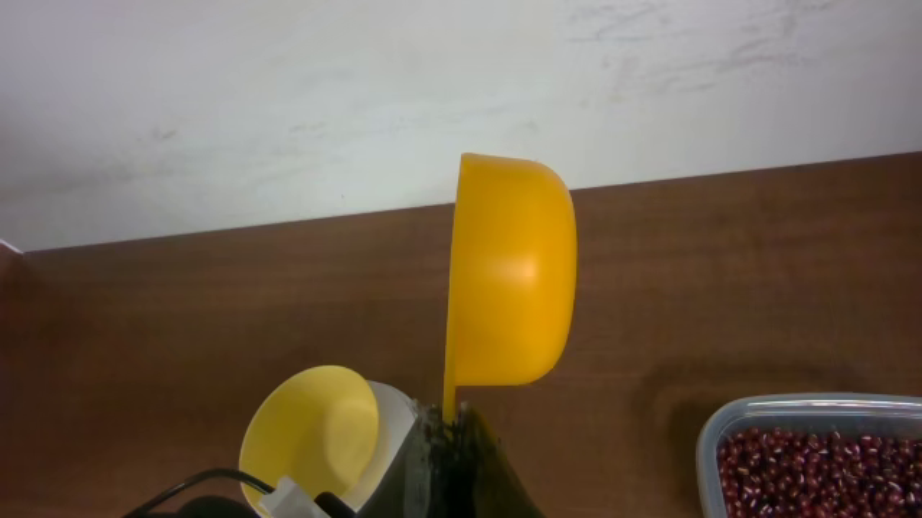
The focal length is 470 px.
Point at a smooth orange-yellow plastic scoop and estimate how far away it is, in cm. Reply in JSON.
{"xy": [513, 238], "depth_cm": 9.9}
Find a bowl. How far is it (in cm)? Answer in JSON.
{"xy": [853, 415], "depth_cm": 28.5}
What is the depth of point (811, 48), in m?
0.405
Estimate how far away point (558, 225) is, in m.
0.103
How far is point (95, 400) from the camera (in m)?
0.572
